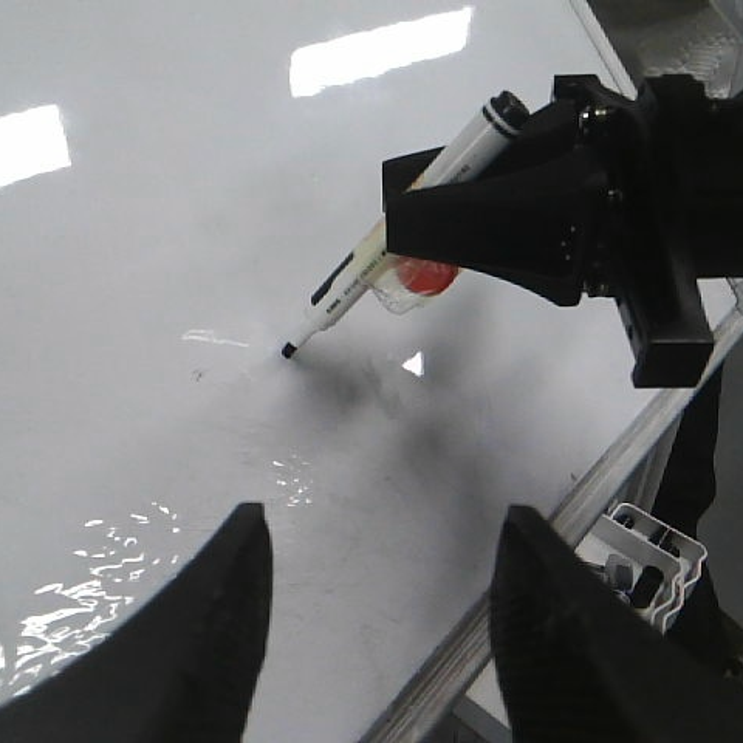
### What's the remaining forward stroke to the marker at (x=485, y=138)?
16 cm.

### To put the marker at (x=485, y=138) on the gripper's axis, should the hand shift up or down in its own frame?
Up.

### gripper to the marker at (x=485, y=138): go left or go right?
Right.

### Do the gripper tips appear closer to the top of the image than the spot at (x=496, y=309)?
No.

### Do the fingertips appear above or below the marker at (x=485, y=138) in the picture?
Below.

